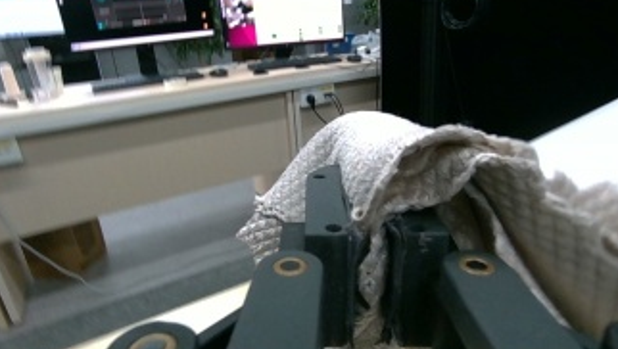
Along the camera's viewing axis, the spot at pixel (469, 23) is 140cm out.
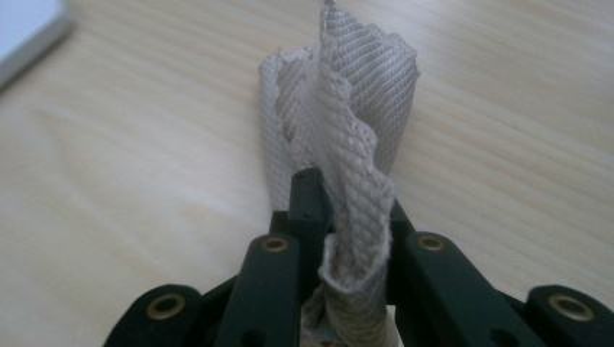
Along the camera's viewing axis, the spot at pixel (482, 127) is 16cm out.
